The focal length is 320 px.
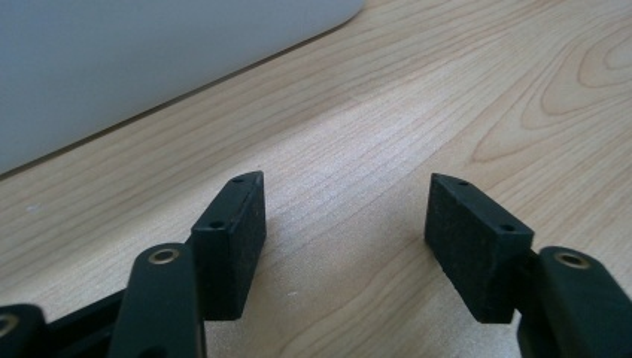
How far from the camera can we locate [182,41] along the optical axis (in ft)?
0.38

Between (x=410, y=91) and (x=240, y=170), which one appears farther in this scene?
(x=410, y=91)

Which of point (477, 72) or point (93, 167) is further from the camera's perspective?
point (477, 72)

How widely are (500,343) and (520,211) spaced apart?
4.7cm

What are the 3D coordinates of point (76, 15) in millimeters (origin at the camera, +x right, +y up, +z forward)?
(-67, 46, 90)

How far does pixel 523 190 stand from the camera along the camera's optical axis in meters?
0.12

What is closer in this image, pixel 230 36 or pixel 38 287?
pixel 38 287

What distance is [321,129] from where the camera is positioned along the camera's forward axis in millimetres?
132

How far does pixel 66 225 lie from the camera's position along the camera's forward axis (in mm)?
108

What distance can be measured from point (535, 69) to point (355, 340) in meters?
0.15

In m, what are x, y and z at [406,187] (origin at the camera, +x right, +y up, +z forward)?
(0.033, -0.003, 0.119)

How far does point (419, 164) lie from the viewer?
0.12 m

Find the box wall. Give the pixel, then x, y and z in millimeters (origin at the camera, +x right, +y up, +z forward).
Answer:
[134,67], at (-63, 39, 112)

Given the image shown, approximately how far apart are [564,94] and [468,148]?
0.06 metres

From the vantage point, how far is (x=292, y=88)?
5.65 inches

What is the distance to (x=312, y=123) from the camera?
134 millimetres

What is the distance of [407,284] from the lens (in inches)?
3.99
